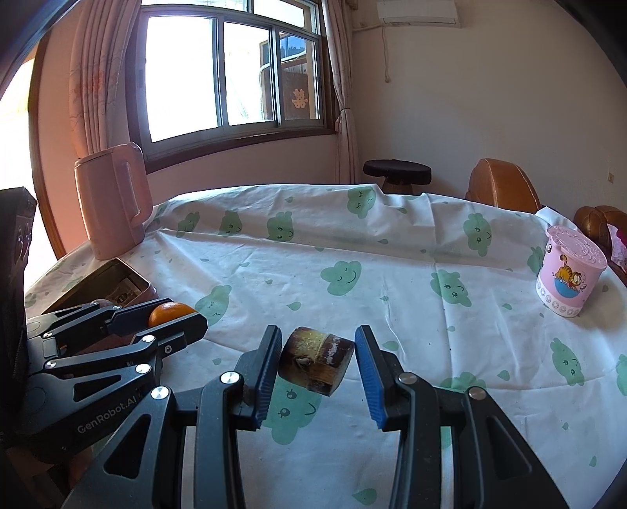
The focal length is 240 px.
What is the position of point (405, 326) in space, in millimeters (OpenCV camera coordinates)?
(78, 50, 198)

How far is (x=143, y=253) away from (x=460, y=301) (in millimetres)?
481

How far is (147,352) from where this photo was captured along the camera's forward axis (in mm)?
91

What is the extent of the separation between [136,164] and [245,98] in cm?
141.3

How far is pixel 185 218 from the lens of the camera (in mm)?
398

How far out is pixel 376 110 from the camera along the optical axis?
1.961m

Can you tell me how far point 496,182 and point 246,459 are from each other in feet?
4.333

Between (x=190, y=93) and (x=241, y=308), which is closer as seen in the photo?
(x=241, y=308)

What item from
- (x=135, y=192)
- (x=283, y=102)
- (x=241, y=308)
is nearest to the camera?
(x=241, y=308)

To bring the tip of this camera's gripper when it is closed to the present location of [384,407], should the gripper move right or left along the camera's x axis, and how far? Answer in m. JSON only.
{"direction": "right", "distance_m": 0.021}

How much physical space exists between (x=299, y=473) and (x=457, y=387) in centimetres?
12.4

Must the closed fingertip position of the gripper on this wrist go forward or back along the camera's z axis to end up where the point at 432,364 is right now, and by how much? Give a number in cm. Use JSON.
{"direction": "forward", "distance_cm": 3.1}

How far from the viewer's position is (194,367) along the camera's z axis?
0.171 meters

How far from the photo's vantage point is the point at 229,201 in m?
0.385

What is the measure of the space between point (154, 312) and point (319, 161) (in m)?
2.113

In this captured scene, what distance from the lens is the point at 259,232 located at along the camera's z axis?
0.362 m

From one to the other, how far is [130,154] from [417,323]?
50.5 centimetres

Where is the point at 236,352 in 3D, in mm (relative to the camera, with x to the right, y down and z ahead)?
(-67, 69, 185)

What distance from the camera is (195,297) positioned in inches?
9.69

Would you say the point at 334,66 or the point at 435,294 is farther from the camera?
the point at 334,66

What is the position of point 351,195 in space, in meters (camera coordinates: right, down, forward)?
(0.053, -0.110, 0.343)

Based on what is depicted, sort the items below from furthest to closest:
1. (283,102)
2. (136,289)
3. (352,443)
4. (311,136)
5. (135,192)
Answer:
(311,136)
(283,102)
(135,192)
(136,289)
(352,443)

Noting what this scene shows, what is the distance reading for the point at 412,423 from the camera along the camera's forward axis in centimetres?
5.4

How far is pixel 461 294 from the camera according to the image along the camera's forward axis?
227mm

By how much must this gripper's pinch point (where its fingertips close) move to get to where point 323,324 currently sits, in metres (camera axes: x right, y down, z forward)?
(0.006, 0.012, 0.081)

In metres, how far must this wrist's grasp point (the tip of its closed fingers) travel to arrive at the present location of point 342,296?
0.115

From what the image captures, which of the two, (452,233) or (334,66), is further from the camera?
(334,66)
